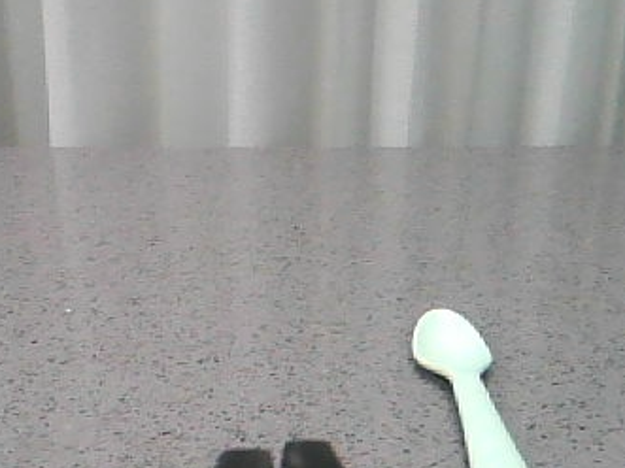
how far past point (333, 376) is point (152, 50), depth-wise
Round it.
39 cm
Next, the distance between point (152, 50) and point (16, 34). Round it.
11 cm
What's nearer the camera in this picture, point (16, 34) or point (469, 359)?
point (469, 359)
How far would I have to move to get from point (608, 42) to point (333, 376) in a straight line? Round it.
51 cm
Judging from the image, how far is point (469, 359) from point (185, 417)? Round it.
12 cm
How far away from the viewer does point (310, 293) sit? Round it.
48 cm
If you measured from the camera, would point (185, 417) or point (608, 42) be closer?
point (185, 417)
